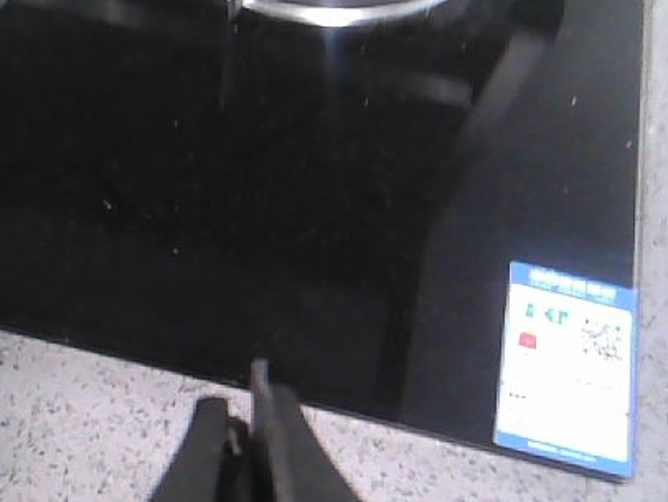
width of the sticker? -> ~1.8 inches
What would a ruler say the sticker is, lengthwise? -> ~2.6 inches
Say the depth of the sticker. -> ~11.1 inches
